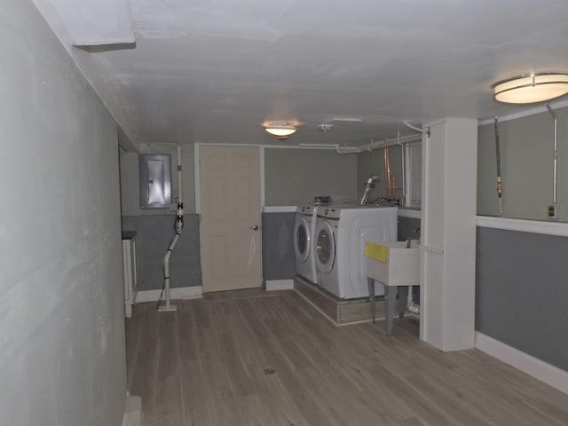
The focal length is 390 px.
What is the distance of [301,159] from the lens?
5.56m

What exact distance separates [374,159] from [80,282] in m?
4.52

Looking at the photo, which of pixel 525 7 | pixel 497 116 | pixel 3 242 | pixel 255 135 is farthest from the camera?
pixel 255 135

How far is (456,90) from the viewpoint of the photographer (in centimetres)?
242

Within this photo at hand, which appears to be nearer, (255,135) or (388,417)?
(388,417)

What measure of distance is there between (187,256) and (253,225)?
3.20 feet

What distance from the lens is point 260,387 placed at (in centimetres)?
281

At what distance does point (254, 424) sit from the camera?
237cm

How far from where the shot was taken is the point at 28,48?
892 millimetres

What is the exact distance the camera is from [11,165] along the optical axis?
0.78m

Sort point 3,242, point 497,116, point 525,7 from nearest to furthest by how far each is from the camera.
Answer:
point 3,242 < point 525,7 < point 497,116

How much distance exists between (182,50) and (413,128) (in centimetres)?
243

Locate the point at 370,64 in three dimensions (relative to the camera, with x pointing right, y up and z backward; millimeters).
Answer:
(422, 726, -1905)

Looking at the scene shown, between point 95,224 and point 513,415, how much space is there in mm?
2647

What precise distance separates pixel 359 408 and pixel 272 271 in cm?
301

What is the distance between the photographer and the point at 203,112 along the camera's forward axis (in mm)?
3035

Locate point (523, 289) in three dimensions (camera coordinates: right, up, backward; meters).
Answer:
(1.84, -0.59, -3.00)

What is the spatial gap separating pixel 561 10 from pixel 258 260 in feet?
14.9

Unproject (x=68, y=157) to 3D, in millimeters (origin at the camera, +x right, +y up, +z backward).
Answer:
(-678, 175, -1230)

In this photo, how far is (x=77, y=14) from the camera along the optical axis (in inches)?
42.2

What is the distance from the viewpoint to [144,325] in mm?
4129

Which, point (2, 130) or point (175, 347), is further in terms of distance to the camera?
point (175, 347)
